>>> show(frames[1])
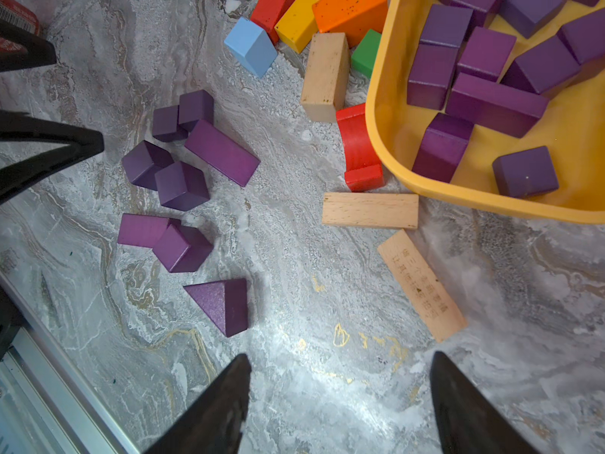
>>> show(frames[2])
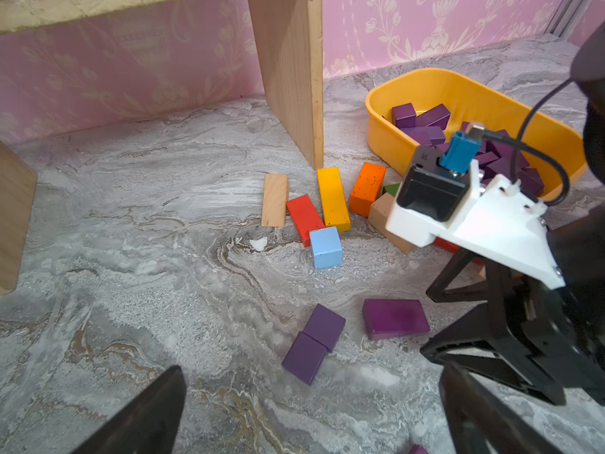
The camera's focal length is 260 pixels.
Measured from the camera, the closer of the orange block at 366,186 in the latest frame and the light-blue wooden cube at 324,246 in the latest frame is the light-blue wooden cube.
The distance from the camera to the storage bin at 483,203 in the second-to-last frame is 0.133 metres.
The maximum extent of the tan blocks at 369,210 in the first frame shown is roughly 0.074 metres.
